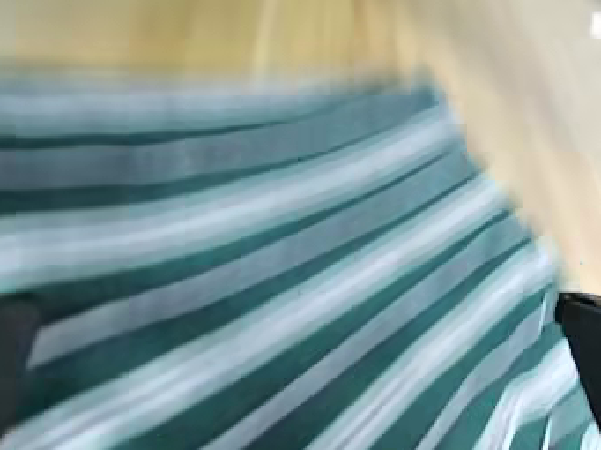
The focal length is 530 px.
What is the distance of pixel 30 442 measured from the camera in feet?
0.41

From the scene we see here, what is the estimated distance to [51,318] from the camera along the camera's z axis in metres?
0.14

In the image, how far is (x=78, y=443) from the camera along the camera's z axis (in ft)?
0.43

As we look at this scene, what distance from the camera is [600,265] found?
334 millimetres
